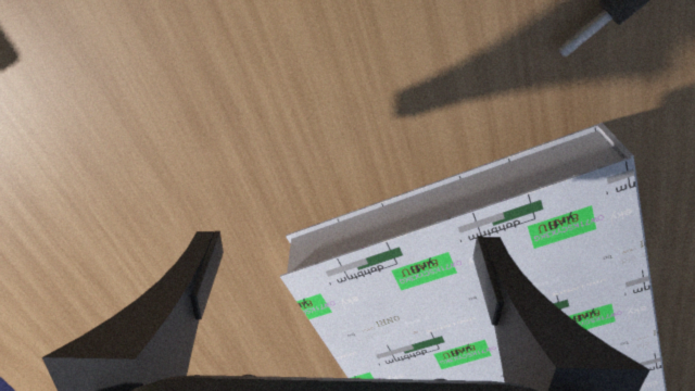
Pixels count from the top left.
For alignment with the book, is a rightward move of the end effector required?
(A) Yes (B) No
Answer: A
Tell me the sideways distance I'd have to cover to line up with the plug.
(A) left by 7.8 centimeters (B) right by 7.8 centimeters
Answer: B
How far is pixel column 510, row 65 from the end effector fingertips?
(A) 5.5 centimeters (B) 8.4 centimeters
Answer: B
